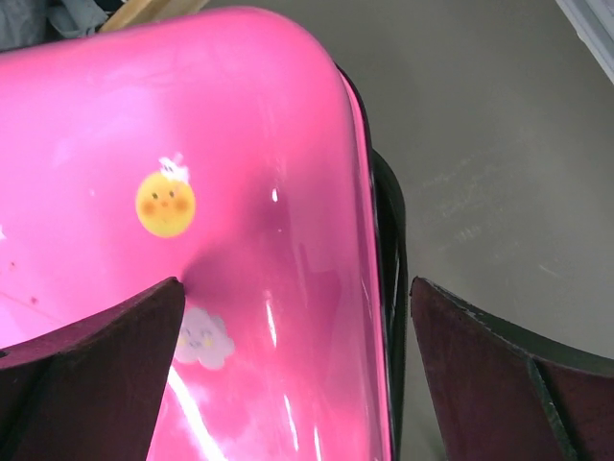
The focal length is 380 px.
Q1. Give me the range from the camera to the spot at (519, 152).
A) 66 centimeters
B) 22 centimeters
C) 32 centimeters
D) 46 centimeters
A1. C

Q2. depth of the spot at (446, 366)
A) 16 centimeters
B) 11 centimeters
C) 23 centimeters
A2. B

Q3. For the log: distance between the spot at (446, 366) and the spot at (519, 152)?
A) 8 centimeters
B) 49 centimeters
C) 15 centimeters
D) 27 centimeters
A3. D

